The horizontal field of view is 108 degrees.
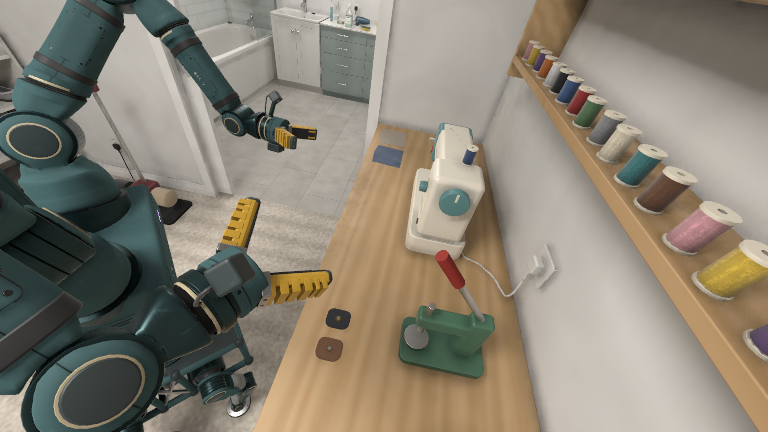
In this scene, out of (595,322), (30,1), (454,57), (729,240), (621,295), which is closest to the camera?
(729,240)

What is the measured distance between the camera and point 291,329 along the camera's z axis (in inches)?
59.59

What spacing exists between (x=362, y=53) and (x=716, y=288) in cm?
373.4

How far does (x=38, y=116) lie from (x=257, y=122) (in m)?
0.40

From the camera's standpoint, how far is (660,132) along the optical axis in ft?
1.53

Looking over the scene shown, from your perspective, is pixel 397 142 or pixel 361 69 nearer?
pixel 397 142

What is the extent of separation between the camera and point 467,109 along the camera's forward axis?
1425 millimetres

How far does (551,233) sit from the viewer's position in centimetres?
71.2

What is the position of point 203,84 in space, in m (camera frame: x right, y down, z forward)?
(-0.448, -0.326, 0.694)

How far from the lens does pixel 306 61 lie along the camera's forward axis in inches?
139.63

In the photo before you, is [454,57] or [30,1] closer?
[454,57]

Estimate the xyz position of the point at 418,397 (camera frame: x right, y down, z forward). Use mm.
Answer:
(75, 392, 605)

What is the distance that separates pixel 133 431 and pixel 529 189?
4.569 feet

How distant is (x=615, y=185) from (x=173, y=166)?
2478mm

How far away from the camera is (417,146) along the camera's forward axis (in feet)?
4.58

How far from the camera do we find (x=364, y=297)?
0.76 m

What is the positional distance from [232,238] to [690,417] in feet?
1.92

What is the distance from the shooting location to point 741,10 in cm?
38.2

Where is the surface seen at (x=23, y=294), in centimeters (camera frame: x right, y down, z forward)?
(-23.2, 5.1, 18.0)

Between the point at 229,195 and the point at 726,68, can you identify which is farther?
the point at 229,195

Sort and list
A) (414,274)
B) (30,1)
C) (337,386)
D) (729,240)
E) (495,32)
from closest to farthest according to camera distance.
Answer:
(729,240)
(337,386)
(414,274)
(495,32)
(30,1)

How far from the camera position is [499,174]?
1170 mm

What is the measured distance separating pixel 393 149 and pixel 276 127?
0.70 m
